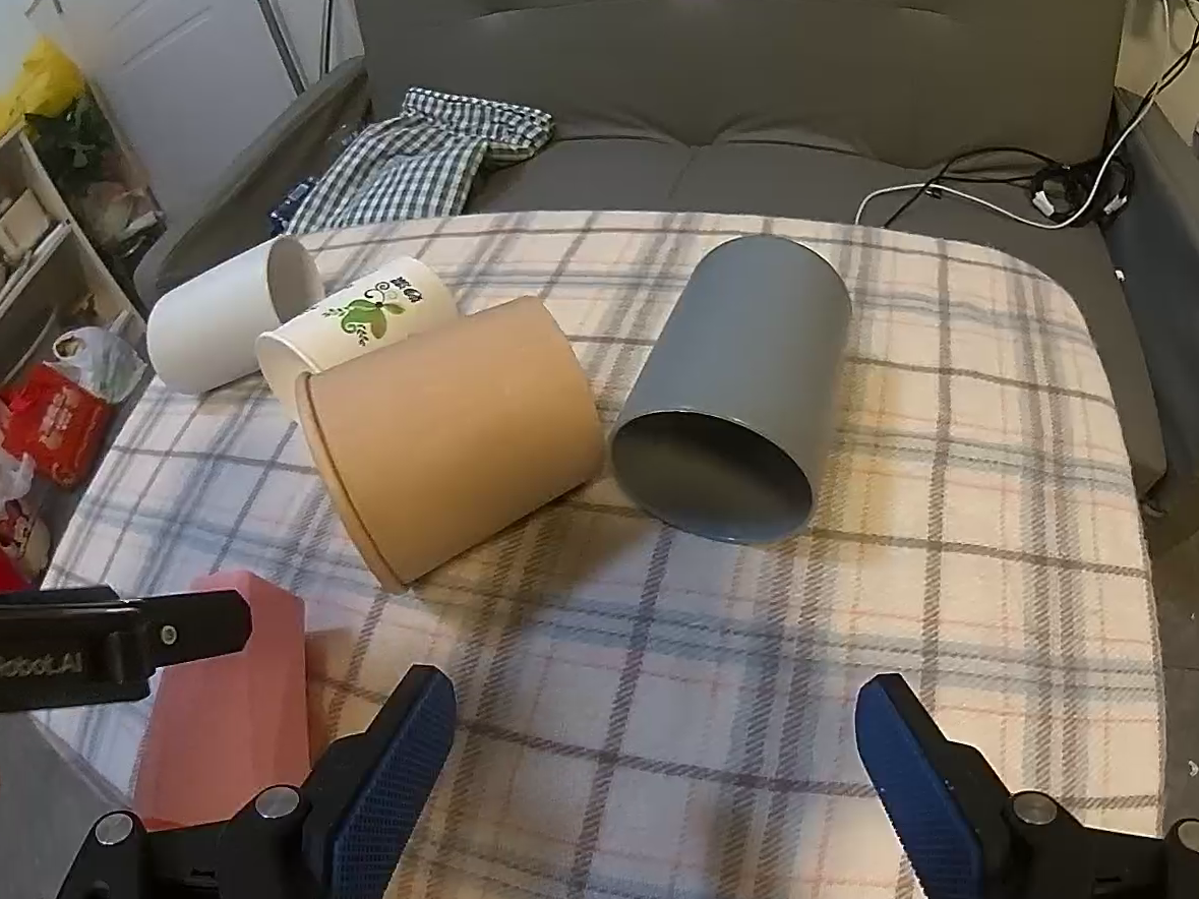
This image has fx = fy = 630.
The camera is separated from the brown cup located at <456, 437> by 18.2 centimetres.
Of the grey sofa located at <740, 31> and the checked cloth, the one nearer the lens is the grey sofa.
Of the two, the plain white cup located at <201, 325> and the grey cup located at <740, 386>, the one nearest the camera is the grey cup.
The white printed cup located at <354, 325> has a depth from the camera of 23.5 centimetres.
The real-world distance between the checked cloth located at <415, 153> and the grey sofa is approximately 48.5 centimetres.
